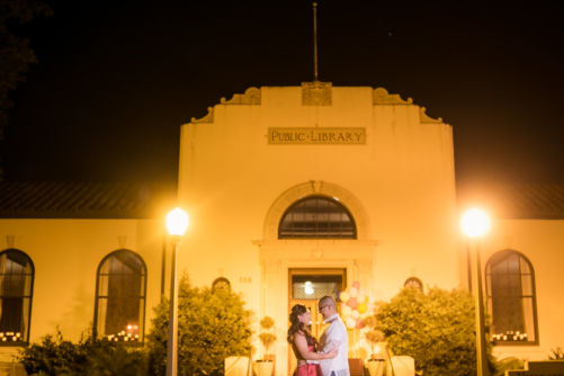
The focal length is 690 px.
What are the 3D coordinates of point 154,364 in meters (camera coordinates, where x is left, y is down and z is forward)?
(3.05, 4.24, 16.62)

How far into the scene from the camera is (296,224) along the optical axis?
63.0 ft

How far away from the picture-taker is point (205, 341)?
54.2 feet

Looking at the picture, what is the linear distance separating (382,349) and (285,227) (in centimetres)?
425

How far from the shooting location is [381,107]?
19.8 meters

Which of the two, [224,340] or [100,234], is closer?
[224,340]

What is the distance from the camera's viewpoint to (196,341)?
16459 millimetres

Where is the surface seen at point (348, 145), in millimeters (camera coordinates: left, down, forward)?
(-1884, -1179, 19511)

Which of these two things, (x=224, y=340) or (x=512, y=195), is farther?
(x=512, y=195)

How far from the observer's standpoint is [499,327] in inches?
741

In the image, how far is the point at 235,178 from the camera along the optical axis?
19.3 m

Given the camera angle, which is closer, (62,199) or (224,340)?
(224,340)

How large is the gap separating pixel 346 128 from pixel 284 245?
150 inches

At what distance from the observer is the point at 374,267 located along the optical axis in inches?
726

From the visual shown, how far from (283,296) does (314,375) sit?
1062 cm

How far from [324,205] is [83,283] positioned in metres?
7.04

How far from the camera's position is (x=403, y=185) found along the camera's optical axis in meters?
19.1

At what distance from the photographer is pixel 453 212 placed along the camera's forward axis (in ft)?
61.9

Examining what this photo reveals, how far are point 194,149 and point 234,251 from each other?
3.17 m

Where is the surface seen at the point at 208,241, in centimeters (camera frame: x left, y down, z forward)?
(197, 146, 1879)

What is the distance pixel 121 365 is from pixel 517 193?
494 inches
